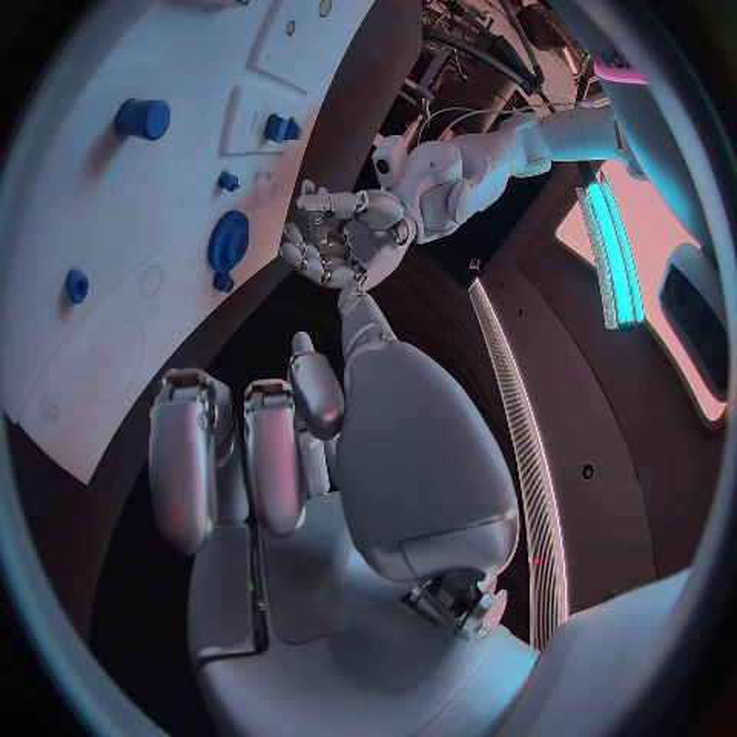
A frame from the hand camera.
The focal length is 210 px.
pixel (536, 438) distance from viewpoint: 1121 millimetres
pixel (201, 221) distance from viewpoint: 141 millimetres
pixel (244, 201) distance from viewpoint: 186 millimetres
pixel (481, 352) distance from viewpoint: 1858 millimetres
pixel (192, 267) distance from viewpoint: 158 millimetres
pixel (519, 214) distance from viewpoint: 2167 millimetres
